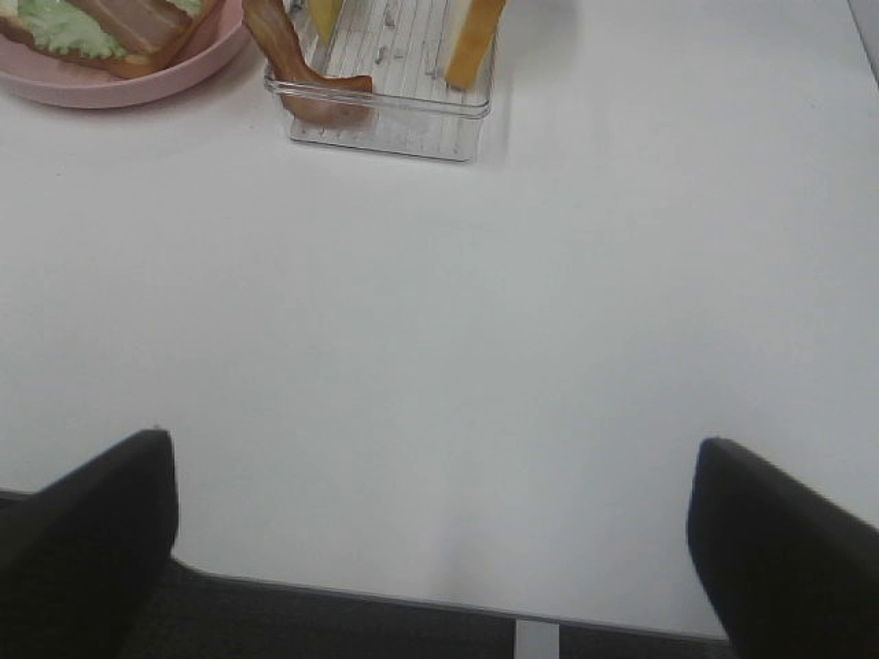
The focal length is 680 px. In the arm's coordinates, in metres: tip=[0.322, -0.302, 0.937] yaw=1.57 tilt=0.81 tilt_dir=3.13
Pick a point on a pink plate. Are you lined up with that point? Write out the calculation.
Pink plate: pixel (41, 78)
Spot straight below the gripper: (421, 572)
Error right in the image ≈ -0.241 m
Error up in the image ≈ 0.295 m
Image right, in the arm's axes = (cos(yaw), sin(yaw)) = (cos(1.57), sin(1.57)) = (0.001, 1.000)
Image up, in the arm's axes = (-sin(yaw), cos(yaw)) = (-1.000, 0.001)
Move = error right × image right + error up × image up = -0.241 × (0.001, 1.000) + 0.295 × (-1.000, 0.001) = (-0.295, -0.241) m
New position = tip + move = (0.322, -0.302) + (-0.295, -0.241) = (0.027, -0.543) m
Distance to move = √((-0.295)² + (-0.241)²) = 0.381 m
Lined up (within 0.02 m)? 0.381 ≥ 0.02, so no
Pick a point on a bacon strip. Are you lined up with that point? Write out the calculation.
Bacon strip: pixel (144, 26)
Spot straight below the gripper: (421, 572)
Error right in the image ≈ -0.176 m
Error up in the image ≈ 0.324 m
Image right, in the arm's axes = (cos(yaw), sin(yaw)) = (cos(1.57), sin(1.57)) = (0.001, 1.000)
Image up, in the arm's axes = (-sin(yaw), cos(yaw)) = (-1.000, 0.001)
Move = error right × image right + error up × image up = -0.176 × (0.001, 1.000) + 0.324 × (-1.000, 0.001) = (-0.324, -0.176) m
New position = tip + move = (0.322, -0.302) + (-0.324, -0.176) = (-0.002, -0.478) m
Distance to move = √((-0.324)² + (-0.176)²) = 0.369 m
Lined up (within 0.02 m)? 0.369 ≥ 0.02, so no
